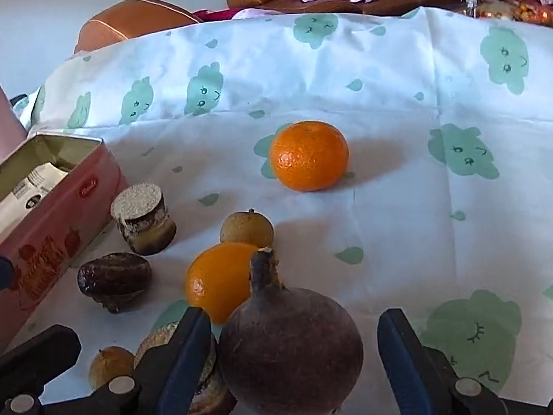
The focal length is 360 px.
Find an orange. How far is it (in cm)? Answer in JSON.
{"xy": [309, 157], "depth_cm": 19.6}
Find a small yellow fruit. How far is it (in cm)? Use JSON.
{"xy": [251, 228], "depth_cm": 17.0}
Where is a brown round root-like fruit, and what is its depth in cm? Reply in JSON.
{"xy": [289, 351], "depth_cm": 9.5}
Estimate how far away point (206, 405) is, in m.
0.113
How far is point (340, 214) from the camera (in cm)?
19.5
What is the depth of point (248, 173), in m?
0.238
